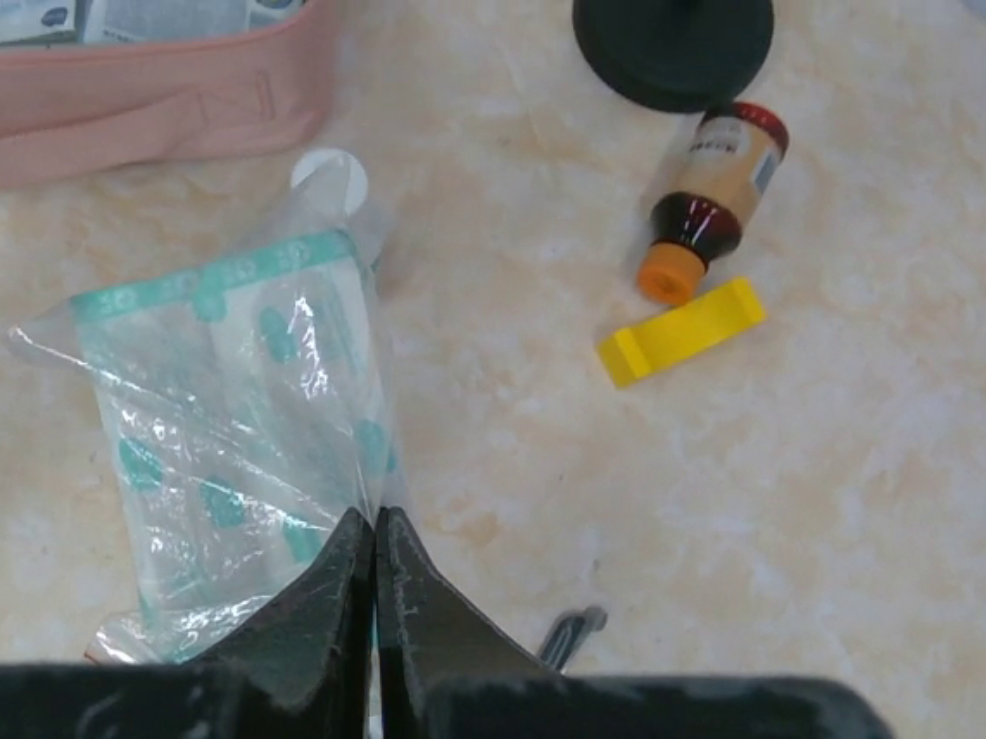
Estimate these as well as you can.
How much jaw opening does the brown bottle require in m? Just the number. 0.038
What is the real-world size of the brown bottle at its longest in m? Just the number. 0.104
